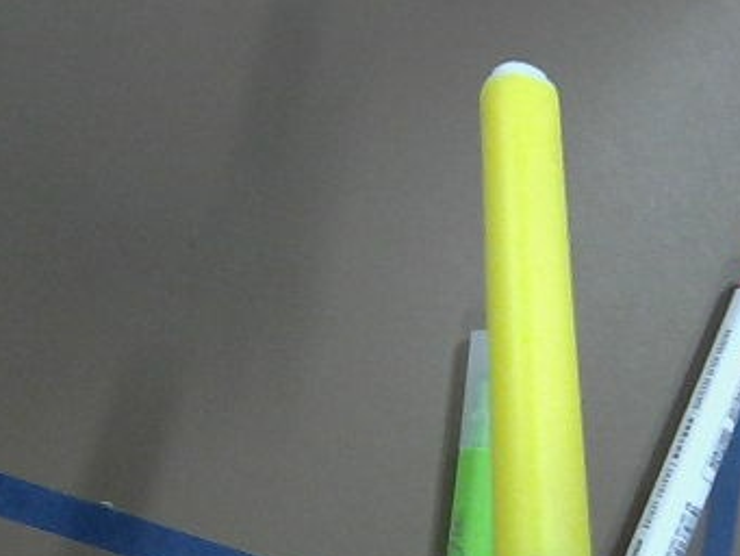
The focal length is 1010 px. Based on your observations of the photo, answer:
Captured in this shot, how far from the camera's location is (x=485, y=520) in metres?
0.285

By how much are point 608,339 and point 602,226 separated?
38mm

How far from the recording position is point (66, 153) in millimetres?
300

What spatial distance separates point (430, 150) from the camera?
1.053ft

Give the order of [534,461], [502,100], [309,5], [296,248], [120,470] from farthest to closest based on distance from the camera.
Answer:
[309,5] → [296,248] → [120,470] → [502,100] → [534,461]

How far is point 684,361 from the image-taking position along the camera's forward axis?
1.045ft

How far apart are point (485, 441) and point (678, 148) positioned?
125 mm

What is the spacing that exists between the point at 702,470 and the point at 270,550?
0.418 ft

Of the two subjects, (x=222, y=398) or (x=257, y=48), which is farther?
(x=257, y=48)

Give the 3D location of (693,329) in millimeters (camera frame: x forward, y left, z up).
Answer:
(322, -106, -17)

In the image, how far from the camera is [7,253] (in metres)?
0.290

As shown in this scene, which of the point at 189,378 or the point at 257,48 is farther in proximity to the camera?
the point at 257,48

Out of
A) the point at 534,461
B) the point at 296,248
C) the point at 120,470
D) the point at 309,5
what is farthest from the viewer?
the point at 309,5

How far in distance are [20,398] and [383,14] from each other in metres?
0.161

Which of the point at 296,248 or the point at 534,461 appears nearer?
the point at 534,461

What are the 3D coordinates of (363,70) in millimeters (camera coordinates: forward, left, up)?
(324, 2, 67)

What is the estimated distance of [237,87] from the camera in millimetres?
315

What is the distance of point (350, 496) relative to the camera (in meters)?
0.289

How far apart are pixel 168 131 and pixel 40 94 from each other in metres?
0.037

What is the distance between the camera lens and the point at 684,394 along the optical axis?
0.316 meters

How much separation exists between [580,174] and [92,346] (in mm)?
160

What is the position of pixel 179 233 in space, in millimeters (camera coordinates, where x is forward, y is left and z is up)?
(300, 55, 13)

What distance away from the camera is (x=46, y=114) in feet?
0.991
